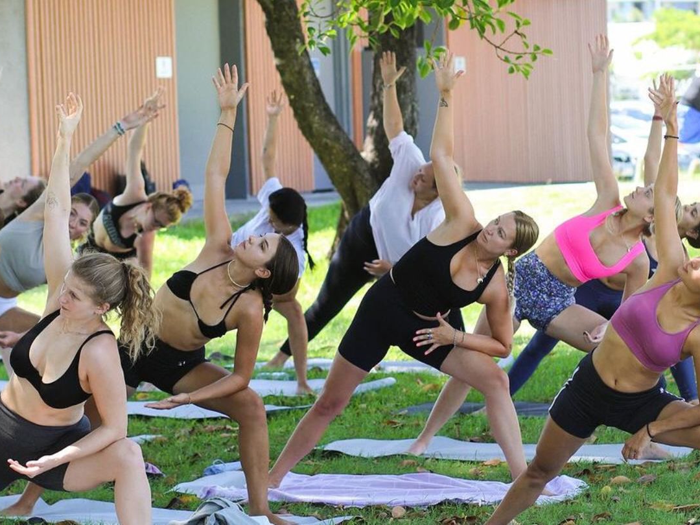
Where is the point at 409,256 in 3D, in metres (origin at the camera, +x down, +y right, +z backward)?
(-0.02, 0.27, -10.92)

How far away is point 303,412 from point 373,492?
3.67 metres

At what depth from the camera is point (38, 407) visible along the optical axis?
8485mm

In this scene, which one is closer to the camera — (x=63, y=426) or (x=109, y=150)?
(x=63, y=426)

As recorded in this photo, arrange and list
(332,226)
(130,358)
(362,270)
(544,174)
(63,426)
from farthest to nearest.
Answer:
(544,174) > (332,226) > (362,270) > (130,358) > (63,426)

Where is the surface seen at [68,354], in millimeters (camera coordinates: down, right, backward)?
(320, -981, -8369)

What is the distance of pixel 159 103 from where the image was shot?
12.6 meters

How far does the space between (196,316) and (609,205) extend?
10.3 feet

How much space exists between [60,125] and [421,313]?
2.09 metres

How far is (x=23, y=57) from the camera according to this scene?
31768mm

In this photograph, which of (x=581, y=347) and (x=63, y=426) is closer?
(x=63, y=426)

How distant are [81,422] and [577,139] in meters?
32.5

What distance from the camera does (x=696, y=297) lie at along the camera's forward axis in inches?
347

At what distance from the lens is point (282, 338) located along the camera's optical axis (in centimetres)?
2042

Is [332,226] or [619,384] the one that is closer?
[619,384]

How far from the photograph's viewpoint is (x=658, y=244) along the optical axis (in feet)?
30.6

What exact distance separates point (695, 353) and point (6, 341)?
13.3ft

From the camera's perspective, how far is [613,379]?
29.8ft

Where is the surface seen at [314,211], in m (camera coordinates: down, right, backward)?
(-0.70, -0.49, -33.00)

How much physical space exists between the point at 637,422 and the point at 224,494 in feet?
8.95

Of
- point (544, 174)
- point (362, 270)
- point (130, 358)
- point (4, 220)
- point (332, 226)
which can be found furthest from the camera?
point (544, 174)

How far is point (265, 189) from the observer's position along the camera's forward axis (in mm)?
15751

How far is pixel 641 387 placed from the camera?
906 cm
